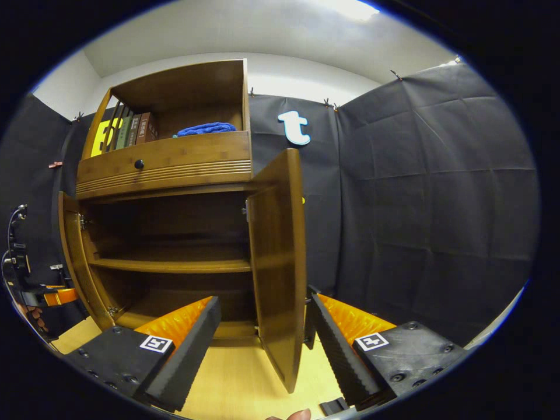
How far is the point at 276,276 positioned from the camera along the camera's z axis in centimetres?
23.8

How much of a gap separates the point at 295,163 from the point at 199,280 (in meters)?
0.841

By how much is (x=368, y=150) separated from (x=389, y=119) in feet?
0.860

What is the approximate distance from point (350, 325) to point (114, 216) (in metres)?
0.819

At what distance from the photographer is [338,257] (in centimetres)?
121.7

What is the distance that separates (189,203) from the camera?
76.2 cm

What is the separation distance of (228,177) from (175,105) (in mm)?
681

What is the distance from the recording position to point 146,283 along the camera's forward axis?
0.699 meters

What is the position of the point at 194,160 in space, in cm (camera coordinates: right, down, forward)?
(-20.2, -13.8, 40.0)

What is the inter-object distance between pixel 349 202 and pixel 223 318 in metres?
1.027

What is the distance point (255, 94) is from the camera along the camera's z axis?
104.7 cm

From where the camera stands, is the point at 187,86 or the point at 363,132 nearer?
the point at 187,86

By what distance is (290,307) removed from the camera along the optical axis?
7.31 inches

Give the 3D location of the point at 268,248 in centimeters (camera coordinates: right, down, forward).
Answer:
(-1.6, 6.4, 27.1)

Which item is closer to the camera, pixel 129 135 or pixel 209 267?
pixel 209 267

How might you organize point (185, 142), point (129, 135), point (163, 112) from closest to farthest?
1. point (185, 142)
2. point (129, 135)
3. point (163, 112)

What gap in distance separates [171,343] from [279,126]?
1214 millimetres

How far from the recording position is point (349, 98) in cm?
127.8

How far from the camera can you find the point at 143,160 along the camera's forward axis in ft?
1.196

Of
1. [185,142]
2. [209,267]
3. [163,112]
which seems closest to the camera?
[185,142]

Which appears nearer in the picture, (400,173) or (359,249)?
(400,173)

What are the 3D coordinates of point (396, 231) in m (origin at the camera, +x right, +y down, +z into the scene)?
(0.604, 0.121, 0.824)

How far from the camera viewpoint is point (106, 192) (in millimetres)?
334
